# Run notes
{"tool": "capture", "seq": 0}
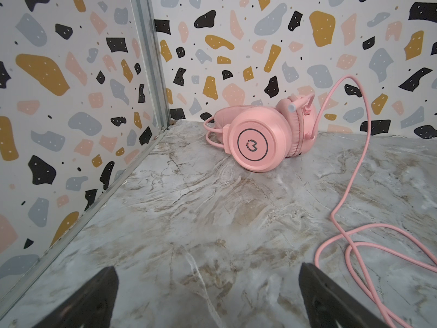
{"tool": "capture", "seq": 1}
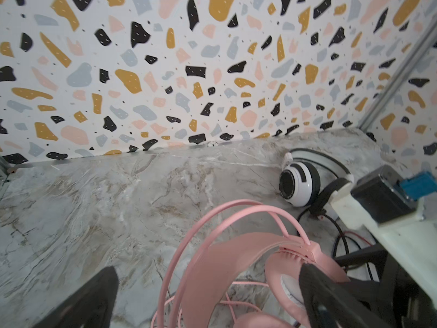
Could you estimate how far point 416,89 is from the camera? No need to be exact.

63 cm.

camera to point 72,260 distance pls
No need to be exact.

33 cm.

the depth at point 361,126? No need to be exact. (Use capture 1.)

77 cm.

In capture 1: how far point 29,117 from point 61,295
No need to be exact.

38 cm.

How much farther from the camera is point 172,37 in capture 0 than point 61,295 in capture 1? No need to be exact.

15 cm.

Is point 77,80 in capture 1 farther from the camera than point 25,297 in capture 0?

Yep.

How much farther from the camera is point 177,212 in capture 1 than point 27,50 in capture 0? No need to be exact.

18 cm.

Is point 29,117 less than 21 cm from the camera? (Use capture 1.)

Nope.

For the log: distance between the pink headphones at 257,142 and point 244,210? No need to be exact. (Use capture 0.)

10 cm.

